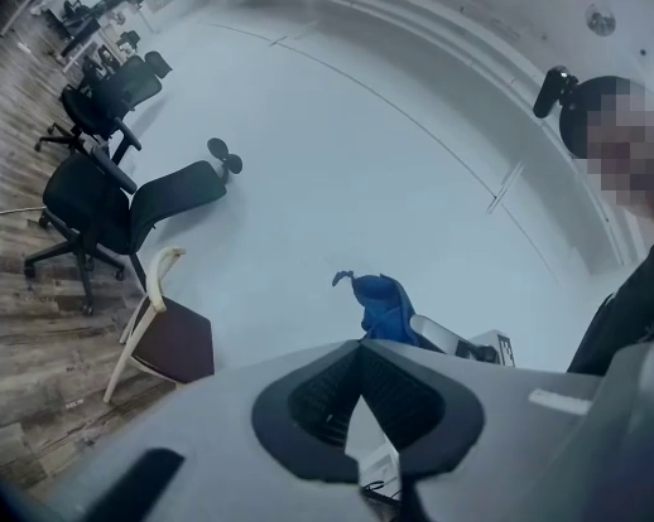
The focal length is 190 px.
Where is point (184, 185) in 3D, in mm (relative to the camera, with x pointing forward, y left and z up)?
(940, 825, 413)

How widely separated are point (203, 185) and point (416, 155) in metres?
1.279

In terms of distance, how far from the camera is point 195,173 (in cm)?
103.5

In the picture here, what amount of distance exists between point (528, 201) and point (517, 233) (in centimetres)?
33.7

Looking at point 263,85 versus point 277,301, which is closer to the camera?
point 277,301

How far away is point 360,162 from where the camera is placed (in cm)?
103.7

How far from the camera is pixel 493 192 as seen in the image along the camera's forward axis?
3.096 feet

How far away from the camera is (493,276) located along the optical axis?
0.905 metres

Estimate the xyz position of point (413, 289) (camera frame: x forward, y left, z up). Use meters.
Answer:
(0.949, -0.458, -0.157)

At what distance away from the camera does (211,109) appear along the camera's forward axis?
3.923ft

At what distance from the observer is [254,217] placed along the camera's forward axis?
42.08 inches

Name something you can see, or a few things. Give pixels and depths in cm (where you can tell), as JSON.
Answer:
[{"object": "cloth", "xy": [384, 304], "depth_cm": 19.3}, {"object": "chair", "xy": [172, 339]}]

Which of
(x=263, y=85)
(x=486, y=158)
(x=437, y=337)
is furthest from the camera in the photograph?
(x=263, y=85)

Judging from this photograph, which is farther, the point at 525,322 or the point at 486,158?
the point at 486,158

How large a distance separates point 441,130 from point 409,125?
238mm

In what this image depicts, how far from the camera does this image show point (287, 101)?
1135 millimetres

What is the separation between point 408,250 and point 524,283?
0.895 metres

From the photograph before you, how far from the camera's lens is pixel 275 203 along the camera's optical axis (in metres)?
1.063
